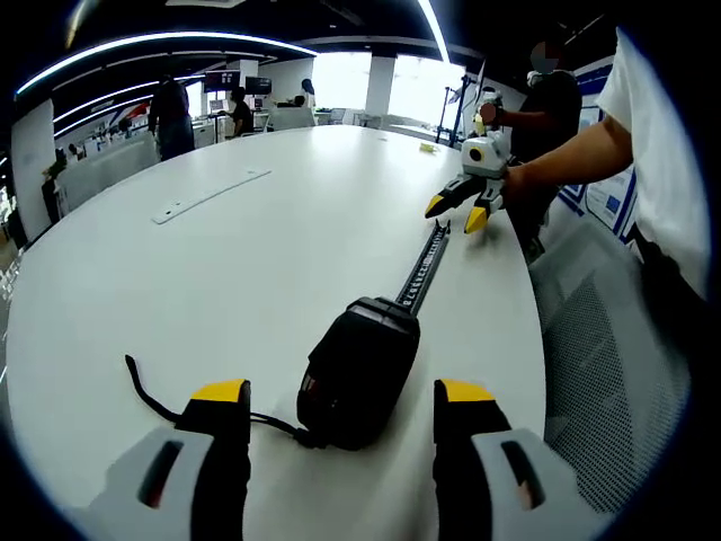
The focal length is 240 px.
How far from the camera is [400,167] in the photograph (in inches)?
26.87

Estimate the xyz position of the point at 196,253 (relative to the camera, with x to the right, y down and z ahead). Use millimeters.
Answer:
(-197, -28, 252)

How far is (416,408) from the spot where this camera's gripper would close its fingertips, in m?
0.07

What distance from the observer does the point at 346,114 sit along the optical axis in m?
4.76

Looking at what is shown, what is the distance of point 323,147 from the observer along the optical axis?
0.80m

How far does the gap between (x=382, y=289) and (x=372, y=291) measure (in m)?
0.01

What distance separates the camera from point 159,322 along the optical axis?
0.17 meters

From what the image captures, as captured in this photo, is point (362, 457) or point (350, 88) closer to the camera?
point (362, 457)

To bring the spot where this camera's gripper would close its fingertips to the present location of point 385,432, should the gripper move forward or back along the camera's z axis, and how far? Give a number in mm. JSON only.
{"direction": "forward", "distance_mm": 22}

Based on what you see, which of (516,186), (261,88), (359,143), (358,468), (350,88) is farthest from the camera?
(350,88)

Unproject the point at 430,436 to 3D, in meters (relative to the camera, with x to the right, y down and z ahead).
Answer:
(0.056, 0.115, 0.135)

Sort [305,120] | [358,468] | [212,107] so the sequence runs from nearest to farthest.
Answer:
1. [358,468]
2. [305,120]
3. [212,107]

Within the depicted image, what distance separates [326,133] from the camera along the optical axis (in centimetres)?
113.6

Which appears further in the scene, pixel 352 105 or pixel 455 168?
pixel 352 105

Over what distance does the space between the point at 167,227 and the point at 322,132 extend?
1.15 metres

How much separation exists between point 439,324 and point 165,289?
0.29m

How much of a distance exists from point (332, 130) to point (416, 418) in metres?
1.56

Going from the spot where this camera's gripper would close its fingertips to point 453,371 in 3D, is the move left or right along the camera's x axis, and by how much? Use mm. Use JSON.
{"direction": "right", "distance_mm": 82}

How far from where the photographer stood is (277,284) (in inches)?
9.14

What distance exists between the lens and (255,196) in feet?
1.28

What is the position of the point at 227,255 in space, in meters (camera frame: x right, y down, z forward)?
(-0.151, -0.024, 0.256)

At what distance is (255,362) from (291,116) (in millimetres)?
1810

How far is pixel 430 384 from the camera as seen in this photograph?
0.17 m

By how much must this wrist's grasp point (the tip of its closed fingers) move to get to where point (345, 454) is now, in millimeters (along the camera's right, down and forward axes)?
(-9, 58, 7)

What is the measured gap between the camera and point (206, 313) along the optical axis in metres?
0.19

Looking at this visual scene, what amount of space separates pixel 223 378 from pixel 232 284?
104 mm

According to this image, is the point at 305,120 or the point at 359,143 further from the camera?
the point at 305,120
